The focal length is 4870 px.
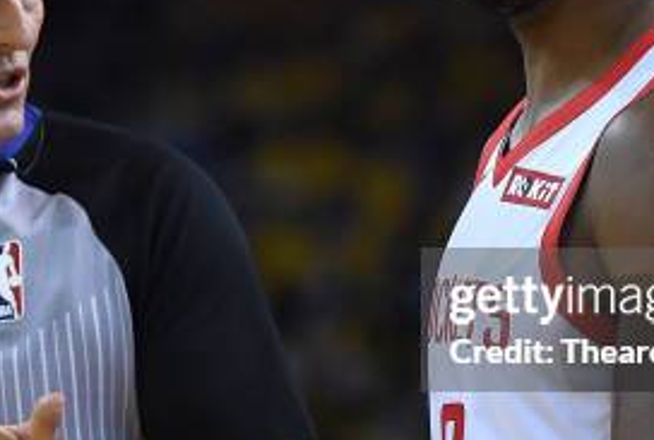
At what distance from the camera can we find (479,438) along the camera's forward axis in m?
5.92

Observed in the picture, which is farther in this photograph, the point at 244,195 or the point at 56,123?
the point at 244,195

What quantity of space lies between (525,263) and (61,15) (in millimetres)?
19608

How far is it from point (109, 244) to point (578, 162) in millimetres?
1031

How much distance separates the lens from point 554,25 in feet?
19.8

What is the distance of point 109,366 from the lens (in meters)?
6.43

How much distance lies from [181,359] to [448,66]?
52.9 feet

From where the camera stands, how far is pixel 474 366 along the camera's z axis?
5.96m

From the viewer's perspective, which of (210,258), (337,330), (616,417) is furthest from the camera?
(337,330)

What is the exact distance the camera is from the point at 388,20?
925 inches

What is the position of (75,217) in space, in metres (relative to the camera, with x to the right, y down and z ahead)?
(-0.34, 0.00, 6.56)

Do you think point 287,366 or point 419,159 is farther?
point 419,159

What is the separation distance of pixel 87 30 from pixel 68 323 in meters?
18.3

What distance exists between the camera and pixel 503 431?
5.82 metres

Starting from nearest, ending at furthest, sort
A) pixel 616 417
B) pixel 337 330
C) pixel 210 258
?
1. pixel 616 417
2. pixel 210 258
3. pixel 337 330

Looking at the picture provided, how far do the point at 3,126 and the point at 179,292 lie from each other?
1.06 ft

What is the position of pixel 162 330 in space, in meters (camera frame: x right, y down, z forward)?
(-0.22, 0.15, 6.46)

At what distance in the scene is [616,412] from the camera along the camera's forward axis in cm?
551

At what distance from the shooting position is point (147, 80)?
77.5ft

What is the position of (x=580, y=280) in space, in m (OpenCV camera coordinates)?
(0.29, 0.07, 5.53)

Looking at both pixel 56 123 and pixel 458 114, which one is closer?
pixel 56 123

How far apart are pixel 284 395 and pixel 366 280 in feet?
44.1

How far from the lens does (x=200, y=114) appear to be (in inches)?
903
